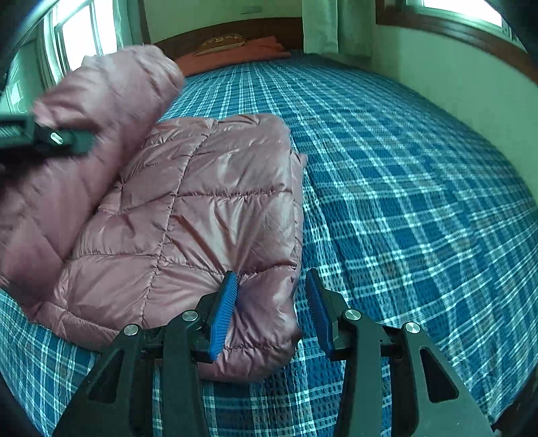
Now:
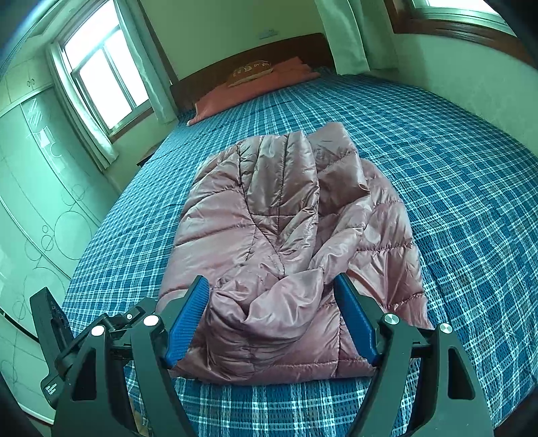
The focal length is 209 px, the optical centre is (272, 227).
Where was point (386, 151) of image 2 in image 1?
[319, 114]
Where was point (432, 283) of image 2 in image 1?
[336, 265]
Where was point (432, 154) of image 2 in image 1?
[376, 124]
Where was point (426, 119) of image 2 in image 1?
[382, 98]
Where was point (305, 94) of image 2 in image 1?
[264, 68]
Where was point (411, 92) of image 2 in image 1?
[378, 79]
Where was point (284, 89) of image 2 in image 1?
[249, 63]
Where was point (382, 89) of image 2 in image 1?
[347, 73]
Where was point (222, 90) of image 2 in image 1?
[189, 57]
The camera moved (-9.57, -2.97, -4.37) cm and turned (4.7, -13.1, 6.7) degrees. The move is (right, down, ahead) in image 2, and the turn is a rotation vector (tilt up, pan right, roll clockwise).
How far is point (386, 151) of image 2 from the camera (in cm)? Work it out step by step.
In image 1: (319, 114)
Lens distortion: too large to triangulate
Estimated depth ≈ 34.6 cm
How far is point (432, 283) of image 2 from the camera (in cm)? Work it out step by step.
In image 1: (336, 265)
Lens distortion: too large to triangulate
Estimated depth ≈ 17.1 cm
